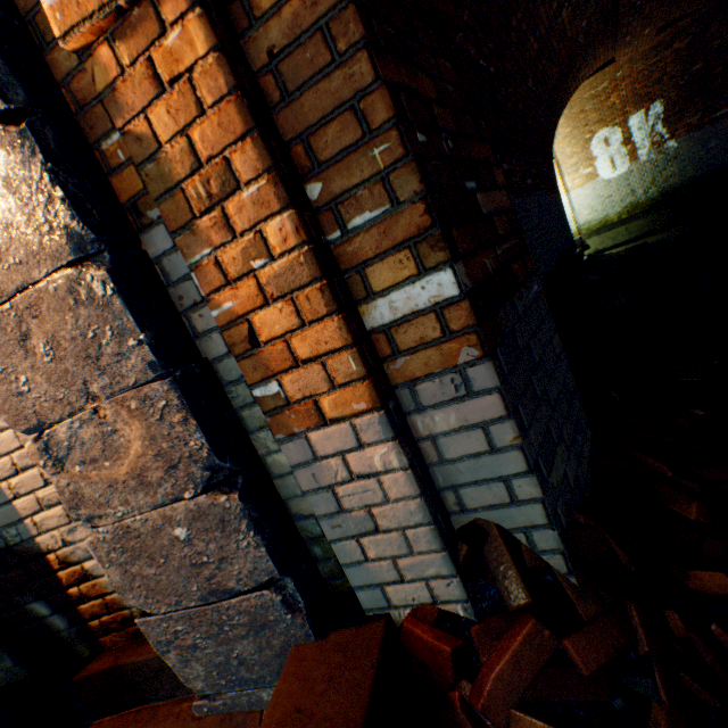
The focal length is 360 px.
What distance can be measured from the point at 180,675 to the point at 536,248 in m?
5.96

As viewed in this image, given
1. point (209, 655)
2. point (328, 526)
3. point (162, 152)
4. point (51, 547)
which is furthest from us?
point (51, 547)

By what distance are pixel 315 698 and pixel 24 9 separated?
2125 mm

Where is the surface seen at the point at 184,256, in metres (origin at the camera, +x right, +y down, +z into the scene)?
(-0.50, -0.30, 1.01)

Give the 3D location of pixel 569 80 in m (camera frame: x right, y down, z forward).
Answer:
(4.62, -6.38, 8.19)

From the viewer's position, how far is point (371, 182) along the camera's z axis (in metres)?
0.97

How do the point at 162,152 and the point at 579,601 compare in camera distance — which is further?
the point at 579,601

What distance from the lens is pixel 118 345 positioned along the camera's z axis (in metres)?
1.05

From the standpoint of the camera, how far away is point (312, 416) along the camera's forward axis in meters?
1.05

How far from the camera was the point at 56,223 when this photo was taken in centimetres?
99

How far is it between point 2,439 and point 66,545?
1.70 feet

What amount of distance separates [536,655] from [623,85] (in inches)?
596

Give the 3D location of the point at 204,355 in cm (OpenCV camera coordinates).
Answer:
(-54, -3, 122)

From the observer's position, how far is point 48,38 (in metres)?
1.05

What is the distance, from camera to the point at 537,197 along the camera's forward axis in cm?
650

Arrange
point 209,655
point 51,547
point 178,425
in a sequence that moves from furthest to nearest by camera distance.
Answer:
point 51,547 → point 209,655 → point 178,425

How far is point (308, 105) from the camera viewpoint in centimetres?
96

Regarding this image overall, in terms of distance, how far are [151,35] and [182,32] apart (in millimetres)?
87

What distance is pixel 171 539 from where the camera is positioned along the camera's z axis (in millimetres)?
1210

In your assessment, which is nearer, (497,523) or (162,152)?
(162,152)

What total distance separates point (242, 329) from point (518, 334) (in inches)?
35.5

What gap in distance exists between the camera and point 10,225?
3.33 ft

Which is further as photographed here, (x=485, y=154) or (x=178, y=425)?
(x=485, y=154)
